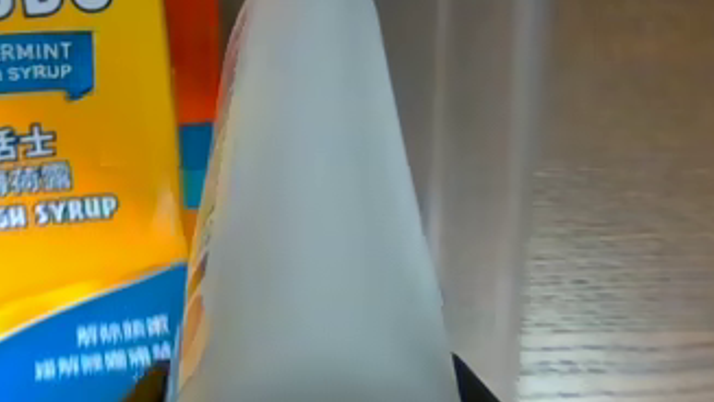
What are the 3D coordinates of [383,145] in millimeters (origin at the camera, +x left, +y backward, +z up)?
(-3, -97, 8)

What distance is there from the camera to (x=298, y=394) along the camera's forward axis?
0.223ft

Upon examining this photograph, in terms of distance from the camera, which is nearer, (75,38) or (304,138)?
(304,138)

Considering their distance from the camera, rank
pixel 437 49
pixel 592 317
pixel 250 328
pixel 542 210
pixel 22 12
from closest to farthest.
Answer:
pixel 250 328, pixel 22 12, pixel 437 49, pixel 542 210, pixel 592 317

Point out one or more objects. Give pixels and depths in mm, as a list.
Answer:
- container (496, 9): 232 mm
- white tube (315, 272): 78 mm

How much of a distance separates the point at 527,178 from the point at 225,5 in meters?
0.120

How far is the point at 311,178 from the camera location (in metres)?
0.088

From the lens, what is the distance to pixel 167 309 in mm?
140

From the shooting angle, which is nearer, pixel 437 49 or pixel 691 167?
pixel 437 49

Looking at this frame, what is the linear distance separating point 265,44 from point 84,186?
0.046 m

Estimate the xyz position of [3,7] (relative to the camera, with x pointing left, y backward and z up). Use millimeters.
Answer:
(60, -114, 33)

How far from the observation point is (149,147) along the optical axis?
0.129m

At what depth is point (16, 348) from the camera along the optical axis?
134 millimetres

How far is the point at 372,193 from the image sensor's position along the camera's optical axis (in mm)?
89

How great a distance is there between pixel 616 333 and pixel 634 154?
0.235 ft

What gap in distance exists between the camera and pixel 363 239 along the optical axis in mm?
83

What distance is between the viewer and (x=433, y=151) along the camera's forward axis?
24.2 centimetres

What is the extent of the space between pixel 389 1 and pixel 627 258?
5.35 inches
